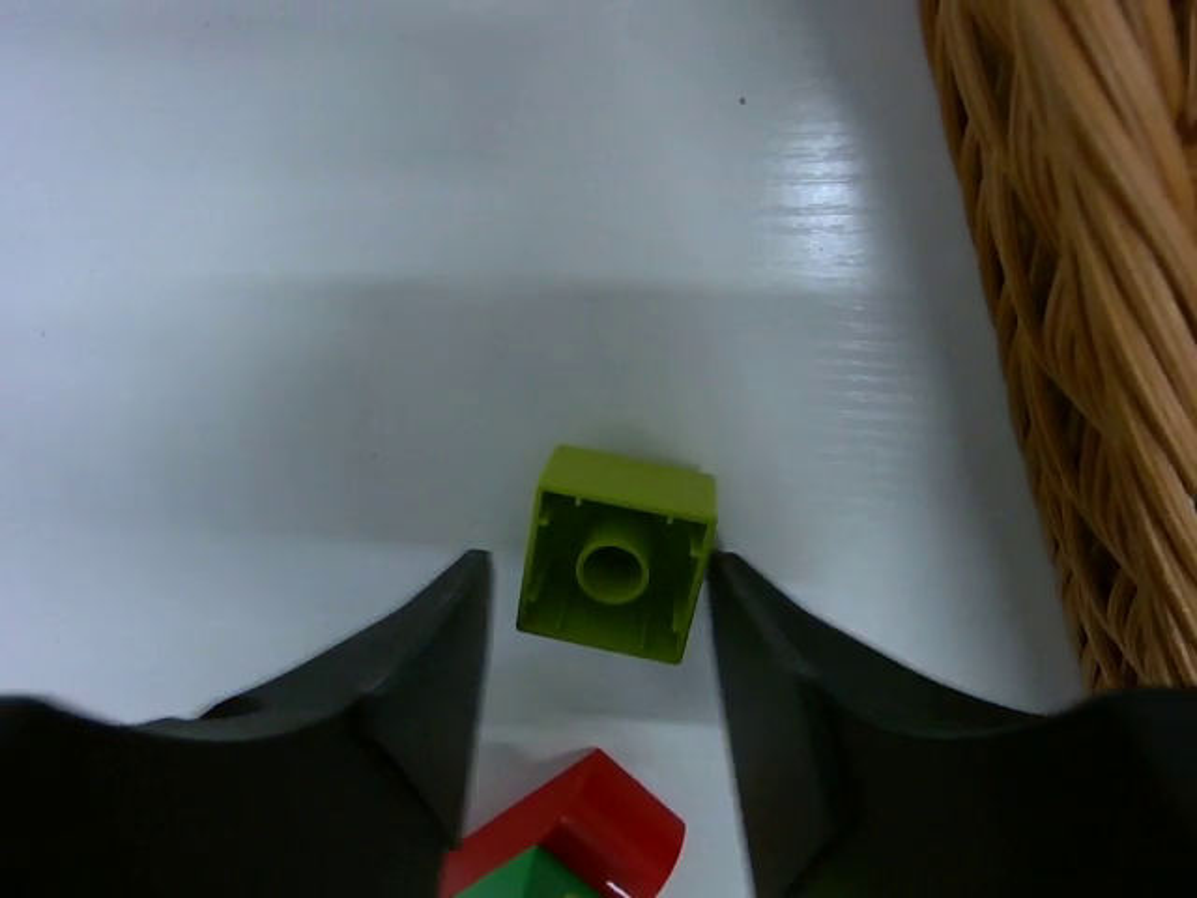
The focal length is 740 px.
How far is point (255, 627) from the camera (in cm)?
17.3
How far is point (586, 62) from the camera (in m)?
0.121
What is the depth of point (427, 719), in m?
0.095
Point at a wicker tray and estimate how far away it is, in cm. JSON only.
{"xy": [1067, 94], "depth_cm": 6.4}
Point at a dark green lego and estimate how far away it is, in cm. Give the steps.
Location: (621, 537)
Endpoints: (598, 646), (635, 461)
Apparent size = √((635 - 598)² + (646 - 461)²) = 189 px
Physical size ≈ 3.6 cm
Distance = focal length · physical size / apparent size = 740 · 3.6 / 189 = 14.1 cm
